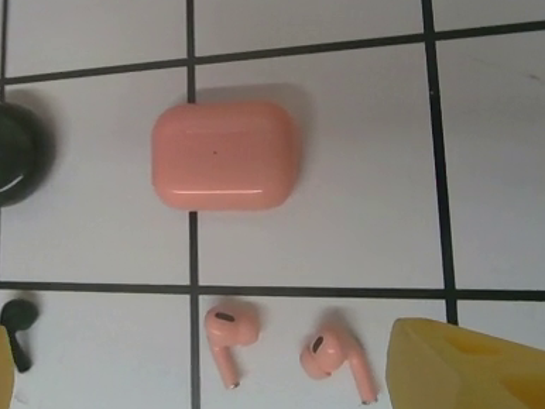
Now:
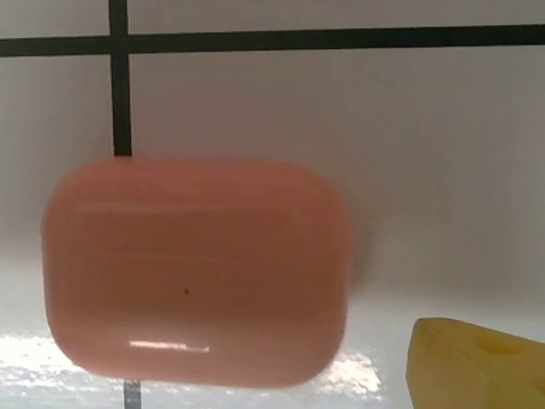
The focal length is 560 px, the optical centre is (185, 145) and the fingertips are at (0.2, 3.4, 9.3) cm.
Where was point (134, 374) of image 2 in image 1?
[193, 206]
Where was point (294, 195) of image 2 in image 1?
[265, 109]
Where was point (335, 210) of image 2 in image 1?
[287, 121]
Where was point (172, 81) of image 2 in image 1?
[215, 75]
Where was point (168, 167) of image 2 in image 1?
[210, 103]
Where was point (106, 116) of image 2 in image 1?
[184, 93]
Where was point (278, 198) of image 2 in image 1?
[258, 110]
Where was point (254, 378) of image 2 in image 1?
[250, 205]
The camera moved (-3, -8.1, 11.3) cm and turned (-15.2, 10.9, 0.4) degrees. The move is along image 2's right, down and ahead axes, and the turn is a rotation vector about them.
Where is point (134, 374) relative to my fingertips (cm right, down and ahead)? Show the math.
Same point in image 1: (193, 206)
Lens distortion: small
With the camera's turn undone = (193, 206) rotated by (15.2, -10.9, -0.4) degrees = (84, 56)
Shift in y = 56 − 374 = -318 px
Pixels from centre = 56 − 145 = -89 px
Depth = (focal length × move down − pixels from centre × move ahead) ÷ shift = (560 × (-8.1) − (-89) × 11.3) ÷ (-318) = (-4536 − (-1005.7)) ÷ (-318) = -3530.3 ÷ (-318) = 11.1 cm
Right of the camera = (x − centre x) × depth ÷ focal length = (134 − 185) × 11.1 ÷ 560 = -1.0 cm
Down from the camera = (y − centre y) × depth ÷ focal length = (374 − 145) × 11.1 ÷ 560 = 4.5 cm
From the fingertips = (right, down, depth) − fingertips = (-1.0, 4.5, 11.1) − (0.2, 3.4, 9.3) = (-1.2, 1.1, 1.8) cm
Is that point where the fingertips would close? maybe
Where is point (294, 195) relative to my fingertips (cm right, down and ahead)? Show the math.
Same point in image 1: (265, 109)
Lens distortion: small
With the camera's turn undone = (265, 109) rotated by (15.2, -10.9, -0.4) degrees = (158, -46)
Shift in y = -46 − 195 = -241 px
Pixels from centre = -46 − 145 = -191 px
Depth = (focal length × move down − pixels from centre × move ahead) ÷ shift = (560 × (-8.1) − (-191) × 11.3) ÷ (-241) = (-4536 − (-2158.3)) ÷ (-241) = -2377.7 ÷ (-241) = 9.9 cm
Right of the camera = (x − centre x) × depth ÷ focal length = (294 − 185) × 9.9 ÷ 560 = 1.9 cm
Down from the camera = (y − centre y) × depth ÷ focal length = (195 − 145) × 9.9 ÷ 560 = 0.9 cm
From the fingertips = (right, down, depth) − fingertips = (1.9, 0.9, 9.9) − (0.2, 3.4, 9.3) = (1.7, -2.5, 0.6) cm
Is that point where the fingertips would close? no
